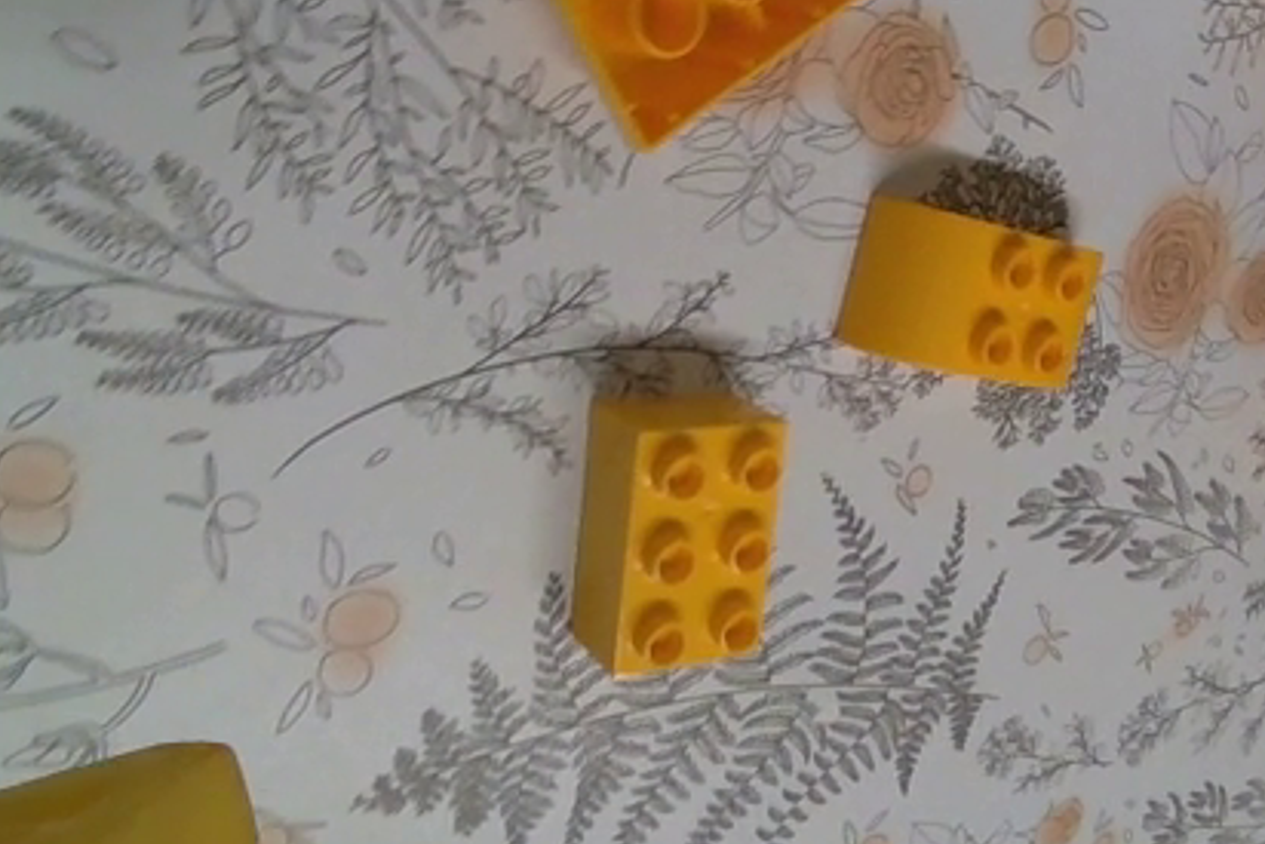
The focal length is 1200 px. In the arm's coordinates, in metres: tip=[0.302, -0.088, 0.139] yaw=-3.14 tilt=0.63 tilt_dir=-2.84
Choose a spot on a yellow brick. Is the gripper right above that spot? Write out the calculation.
Yellow brick: pixel (677, 529)
Where the gripper would land: (331, 393)
Error right in the picture ~ 0.053 m
Error up in the picture ~ -0.030 m
Picture right, in the arm's axes = (cos(yaw), sin(yaw)) = (cos(-3.14), sin(-3.14)) = (-1.000, -0.002)
Picture up, in the arm's axes = (-sin(yaw), cos(yaw)) = (0.002, -1.000)
Move = error right * picture right + error up * picture up = 0.053 * (-1.000, -0.002) + (-0.030) * (0.002, -1.000) = (-0.053, 0.030) m
New position = tip + move = (0.302, -0.088) + (-0.053, 0.030) = (0.249, -0.058) m
Distance to move = sqrt((-0.053)**2 + 0.030**2) = 0.061 m
Lined up (within 0.02 m)? 0.061 >= 0.02, so no
